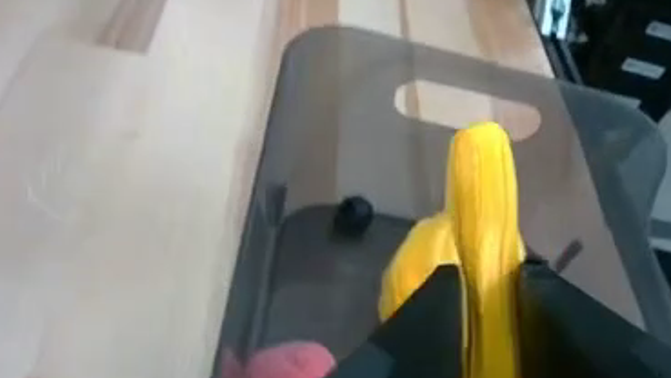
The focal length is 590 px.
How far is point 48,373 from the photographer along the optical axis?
194 mm

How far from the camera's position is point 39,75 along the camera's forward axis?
0.28m

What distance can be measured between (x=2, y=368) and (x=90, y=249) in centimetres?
4.7

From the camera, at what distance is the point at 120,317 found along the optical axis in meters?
0.21

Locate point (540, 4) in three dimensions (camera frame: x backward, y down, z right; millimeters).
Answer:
(-412, -135, 150)

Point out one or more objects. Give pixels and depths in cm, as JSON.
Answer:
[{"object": "banana", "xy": [484, 289], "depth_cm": 10.0}]

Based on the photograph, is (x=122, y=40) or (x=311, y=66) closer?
(x=311, y=66)

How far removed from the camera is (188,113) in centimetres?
28.1

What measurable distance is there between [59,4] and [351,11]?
15.8cm

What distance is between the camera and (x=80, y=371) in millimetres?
196

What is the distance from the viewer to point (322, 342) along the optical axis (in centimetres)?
21.5

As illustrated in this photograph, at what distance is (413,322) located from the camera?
79 mm

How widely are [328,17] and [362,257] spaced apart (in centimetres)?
17.8

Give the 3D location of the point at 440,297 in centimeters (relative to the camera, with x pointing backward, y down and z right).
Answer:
(-8.8, 1.6, 1.6)

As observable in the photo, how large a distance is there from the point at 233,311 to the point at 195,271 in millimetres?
22

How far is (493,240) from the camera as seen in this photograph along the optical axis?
105 mm

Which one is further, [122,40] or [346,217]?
[122,40]

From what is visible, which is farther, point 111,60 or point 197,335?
point 111,60
